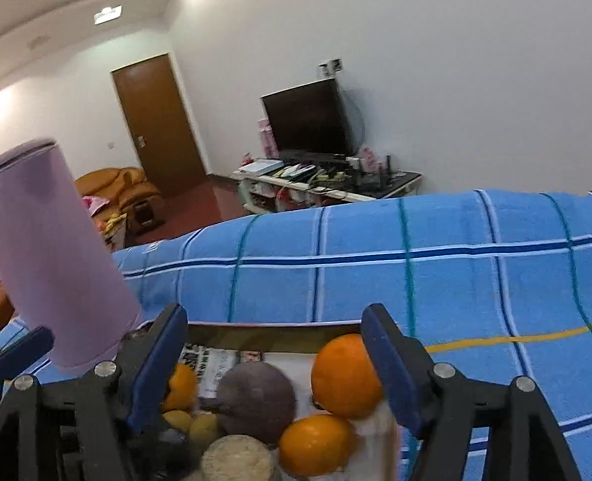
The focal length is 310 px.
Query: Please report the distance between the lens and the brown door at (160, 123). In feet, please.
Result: 12.3 feet
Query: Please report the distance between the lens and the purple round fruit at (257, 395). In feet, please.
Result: 0.5 feet
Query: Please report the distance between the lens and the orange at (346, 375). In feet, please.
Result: 0.5 feet
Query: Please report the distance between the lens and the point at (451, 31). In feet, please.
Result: 3.0 feet
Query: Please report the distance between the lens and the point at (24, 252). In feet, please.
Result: 0.6 feet
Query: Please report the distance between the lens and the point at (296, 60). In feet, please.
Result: 5.8 feet
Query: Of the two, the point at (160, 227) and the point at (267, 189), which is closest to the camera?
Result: The point at (267, 189)
